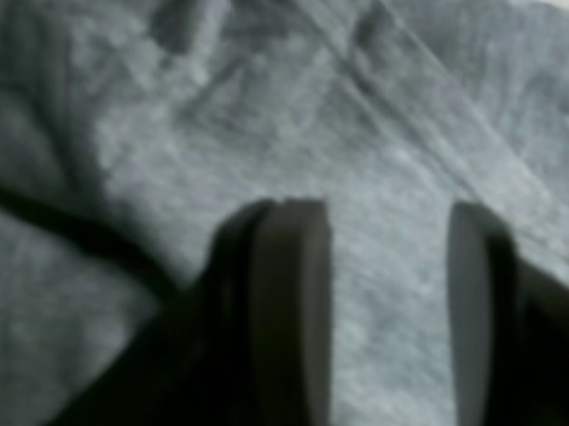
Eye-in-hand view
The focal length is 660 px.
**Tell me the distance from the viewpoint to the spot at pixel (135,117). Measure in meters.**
0.187 m or so.

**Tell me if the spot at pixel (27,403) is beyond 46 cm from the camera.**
no

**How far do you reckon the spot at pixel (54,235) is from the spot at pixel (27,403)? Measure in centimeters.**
Best guess: 4.6 cm.

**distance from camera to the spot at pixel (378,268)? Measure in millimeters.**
About 191 mm.

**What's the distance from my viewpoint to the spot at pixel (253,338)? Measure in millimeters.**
I'd say 86 mm.

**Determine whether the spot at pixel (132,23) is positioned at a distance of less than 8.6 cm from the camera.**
no

